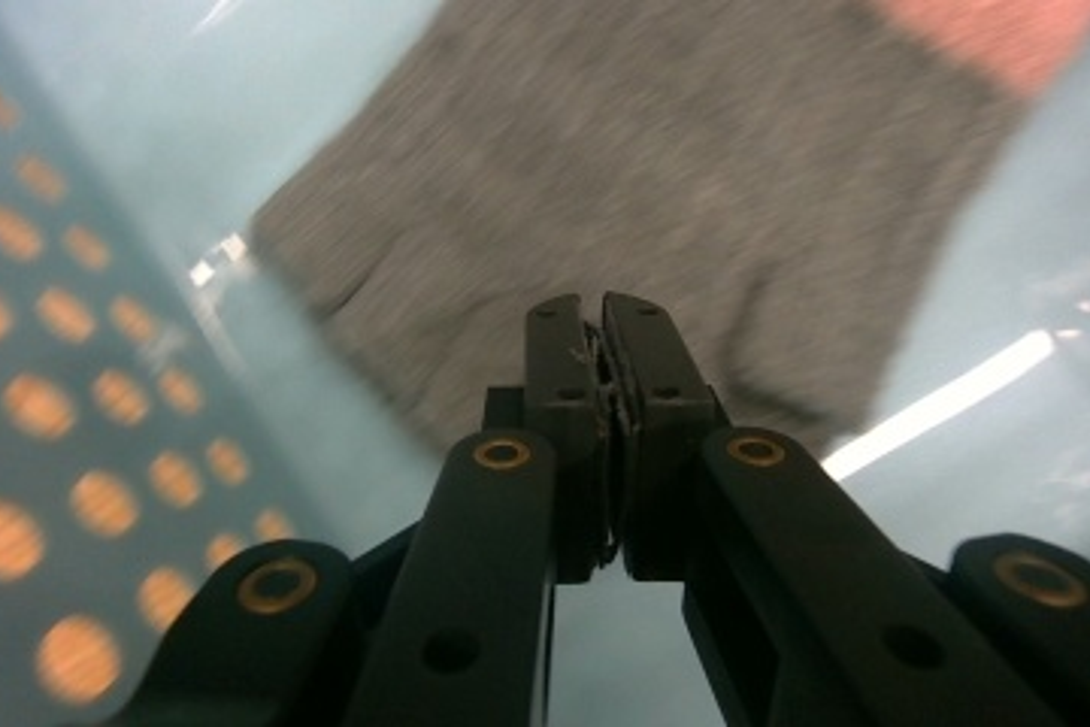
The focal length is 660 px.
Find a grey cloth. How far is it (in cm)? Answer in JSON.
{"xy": [716, 159], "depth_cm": 13.9}
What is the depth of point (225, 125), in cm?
13.8
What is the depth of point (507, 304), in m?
0.140
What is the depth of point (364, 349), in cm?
13.9
